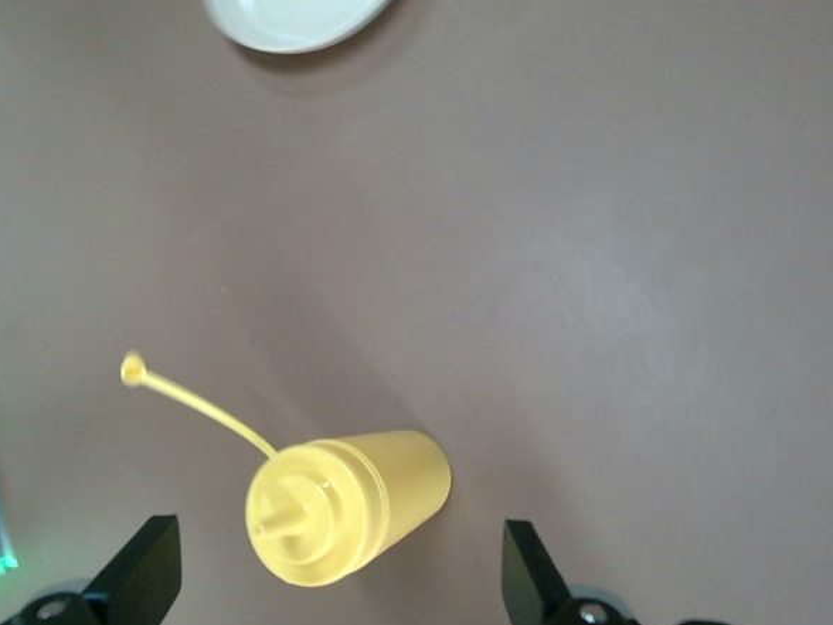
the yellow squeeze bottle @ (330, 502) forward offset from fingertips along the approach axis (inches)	2.7
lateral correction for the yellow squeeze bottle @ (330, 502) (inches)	0.4 left
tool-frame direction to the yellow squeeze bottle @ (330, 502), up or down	down
